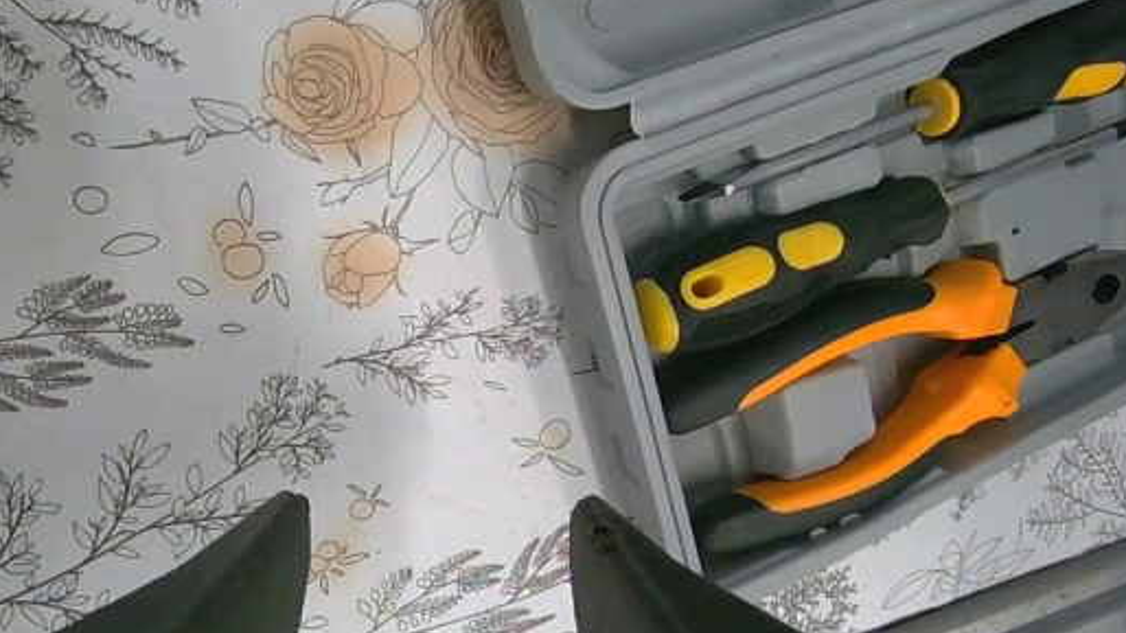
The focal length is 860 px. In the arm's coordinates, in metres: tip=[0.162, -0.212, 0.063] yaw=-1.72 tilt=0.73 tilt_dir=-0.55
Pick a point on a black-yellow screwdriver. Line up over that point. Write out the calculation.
Black-yellow screwdriver: at (1092, 49)
Going straight down, the gripper lands at: (361, 436)
Error right in the picture ≈ 0.181 m
Error up in the picture ≈ 0.092 m
Picture right, in the arm's axes = (cos(yaw), sin(yaw)) = (cos(-1.72), sin(-1.72)) = (-0.149, -0.989)
Picture up, in the arm's axes = (-sin(yaw), cos(yaw)) = (0.989, -0.149)
Move = error right · picture right + error up · picture up = 0.181 · (-0.149, -0.989) + 0.092 · (0.989, -0.149) = (0.064, -0.193) m
Target = tip + move = (0.162, -0.212) + (0.064, -0.193) = (0.226, -0.405) m
Length of the move = √(0.064² + (-0.193)²) = 0.203 m
Already lined up (within 0.02 m)? 0.203 ≥ 0.02, so no
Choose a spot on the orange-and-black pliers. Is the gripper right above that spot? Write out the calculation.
Orange-and-black pliers: at (1024, 323)
Going straight down, the gripper lands at: (361, 436)
Error right in the picture ≈ 0.182 m
Error up in the picture ≈ 0.022 m
Picture right, in the arm's axes = (cos(yaw), sin(yaw)) = (cos(-1.72), sin(-1.72)) = (-0.149, -0.989)
Picture up, in the arm's axes = (-sin(yaw), cos(yaw)) = (0.989, -0.149)
Move = error right · picture right + error up · picture up = 0.182 · (-0.149, -0.989) + 0.022 · (0.989, -0.149) = (-0.005, -0.183) m
Target = tip + move = (0.162, -0.212) + (-0.005, -0.183) = (0.157, -0.395) m
Length of the move = √((-0.005)² + (-0.183)²) = 0.183 m
Lined up (within 0.02 m)? 0.183 ≥ 0.02, so no
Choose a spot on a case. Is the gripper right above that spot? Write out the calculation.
Case: at (765, 9)
Going straight down, the gripper lands at: (361, 436)
Error right in the picture ≈ 0.095 m
Error up in the picture ≈ 0.098 m
Picture right, in the arm's axes = (cos(yaw), sin(yaw)) = (cos(-1.72), sin(-1.72)) = (-0.149, -0.989)
Picture up, in the arm's axes = (-sin(yaw), cos(yaw)) = (0.989, -0.149)
Move = error right · picture right + error up · picture up = 0.095 · (-0.149, -0.989) + 0.098 · (0.989, -0.149) = (0.083, -0.109) m
Target = tip + move = (0.162, -0.212) + (0.083, -0.109) = (0.245, -0.321) m
Length of the move = √(0.083² + (-0.109)²) = 0.137 m
Lined up (within 0.02 m)? 0.137 ≥ 0.02, so no
